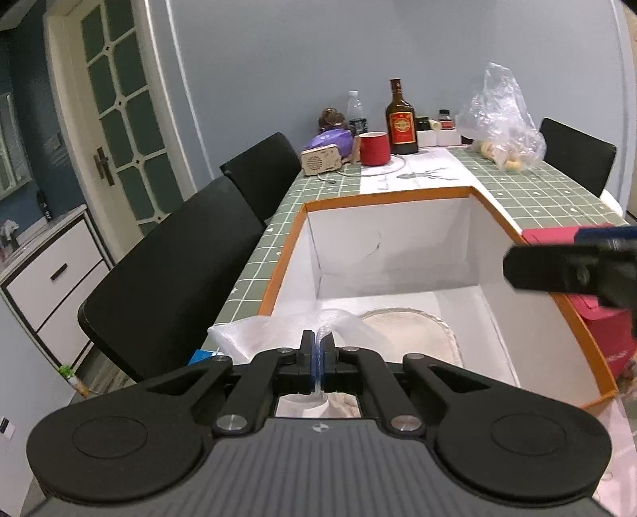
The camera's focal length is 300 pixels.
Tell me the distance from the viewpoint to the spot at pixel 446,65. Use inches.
It's roughly 32.8 inches from the lens.
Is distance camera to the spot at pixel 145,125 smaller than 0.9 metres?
No.
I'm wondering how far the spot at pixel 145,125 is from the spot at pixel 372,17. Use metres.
About 1.162 metres.
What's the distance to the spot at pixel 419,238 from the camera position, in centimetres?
Depth: 36.6 centimetres.
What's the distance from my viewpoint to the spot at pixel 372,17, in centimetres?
About 76.8 centimetres from the camera.
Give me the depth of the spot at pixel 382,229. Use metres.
0.366 metres.
